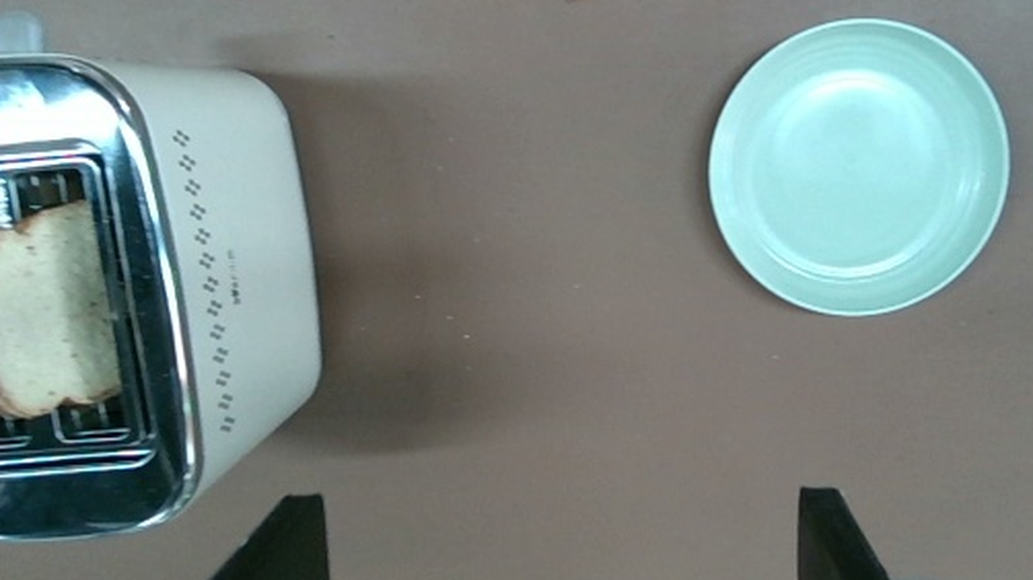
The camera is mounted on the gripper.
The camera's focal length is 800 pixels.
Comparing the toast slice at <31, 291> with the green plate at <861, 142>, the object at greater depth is the green plate.
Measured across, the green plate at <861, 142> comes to twenty centimetres.
